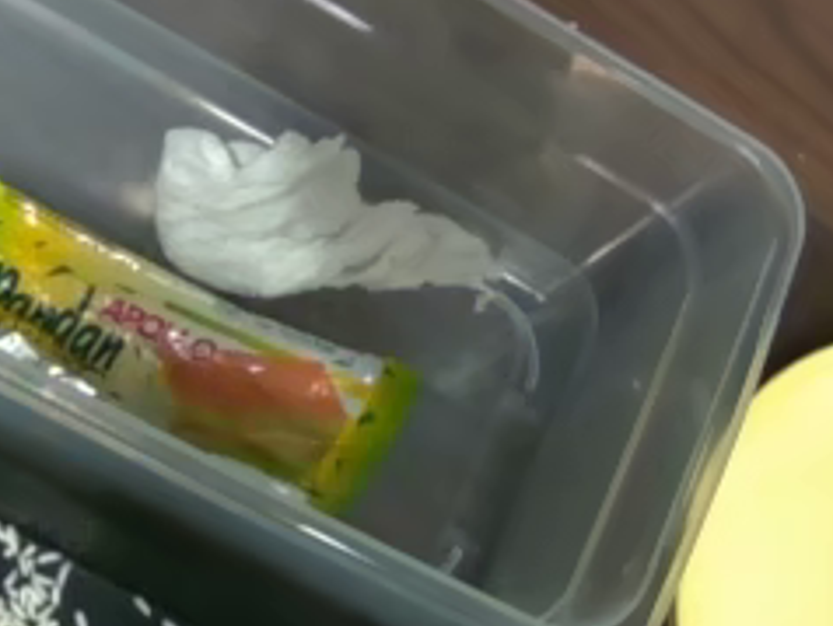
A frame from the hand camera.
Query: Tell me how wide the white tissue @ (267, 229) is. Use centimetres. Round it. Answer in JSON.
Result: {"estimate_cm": 4}
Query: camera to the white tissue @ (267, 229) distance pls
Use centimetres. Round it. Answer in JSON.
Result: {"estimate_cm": 30}
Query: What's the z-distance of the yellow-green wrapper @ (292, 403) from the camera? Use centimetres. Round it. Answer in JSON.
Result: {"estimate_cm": 31}
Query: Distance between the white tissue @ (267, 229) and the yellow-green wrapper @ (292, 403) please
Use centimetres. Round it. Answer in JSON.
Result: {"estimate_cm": 5}
